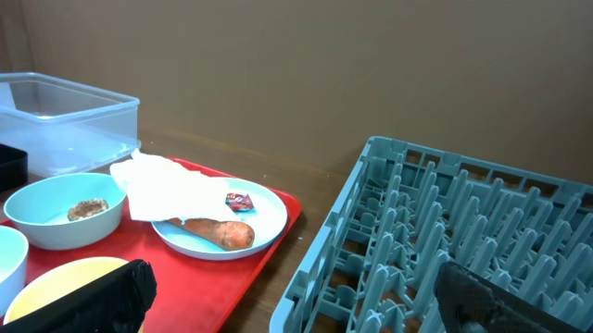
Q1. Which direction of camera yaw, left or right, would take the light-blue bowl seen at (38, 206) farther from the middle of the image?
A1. Right

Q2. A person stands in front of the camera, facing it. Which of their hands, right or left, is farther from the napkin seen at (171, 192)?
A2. Left

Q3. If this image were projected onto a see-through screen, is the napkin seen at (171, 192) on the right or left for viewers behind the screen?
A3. Right

